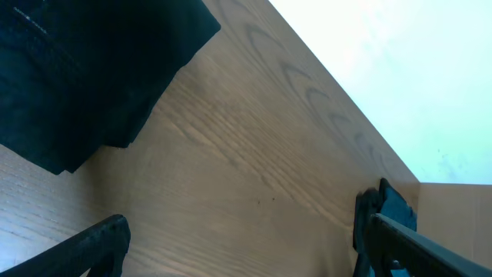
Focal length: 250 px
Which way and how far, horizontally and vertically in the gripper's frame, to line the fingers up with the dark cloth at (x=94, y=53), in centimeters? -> left: 14.8, up: 4.1
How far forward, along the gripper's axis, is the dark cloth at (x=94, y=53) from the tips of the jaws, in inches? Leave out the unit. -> 7.1
